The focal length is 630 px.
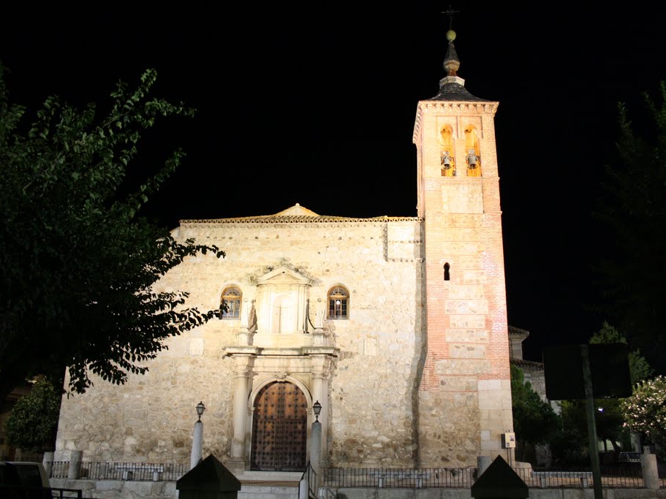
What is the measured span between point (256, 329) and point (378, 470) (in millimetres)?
6085

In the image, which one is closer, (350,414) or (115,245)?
(115,245)

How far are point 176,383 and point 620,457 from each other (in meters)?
23.6

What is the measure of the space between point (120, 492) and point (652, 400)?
20107 mm

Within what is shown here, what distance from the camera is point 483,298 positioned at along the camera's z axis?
20.6 metres

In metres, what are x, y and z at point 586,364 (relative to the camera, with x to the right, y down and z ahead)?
(2.28, 1.03, 5.67)

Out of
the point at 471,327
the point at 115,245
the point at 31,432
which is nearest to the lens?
the point at 115,245

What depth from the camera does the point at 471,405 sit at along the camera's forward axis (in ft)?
64.1

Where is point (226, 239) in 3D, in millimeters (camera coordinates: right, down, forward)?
(-3826, -366, 22679)

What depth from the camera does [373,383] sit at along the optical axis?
20.6 meters

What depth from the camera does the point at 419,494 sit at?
53.8 ft

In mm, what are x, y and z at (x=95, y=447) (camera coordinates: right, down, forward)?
(-7827, 6529, 20842)

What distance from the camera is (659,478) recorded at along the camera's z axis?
704 inches

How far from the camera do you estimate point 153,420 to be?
20.9 metres

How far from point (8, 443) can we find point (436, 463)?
18.0 metres

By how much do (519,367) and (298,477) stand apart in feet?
59.0

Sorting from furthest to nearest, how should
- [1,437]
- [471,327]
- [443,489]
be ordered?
[1,437] → [471,327] → [443,489]

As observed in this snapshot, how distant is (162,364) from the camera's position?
2153 centimetres

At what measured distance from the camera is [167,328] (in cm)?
1254

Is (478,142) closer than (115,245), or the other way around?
(115,245)

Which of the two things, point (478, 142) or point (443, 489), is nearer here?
point (443, 489)

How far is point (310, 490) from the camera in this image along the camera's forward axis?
1634 cm

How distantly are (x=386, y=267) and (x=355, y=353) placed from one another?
3172 mm
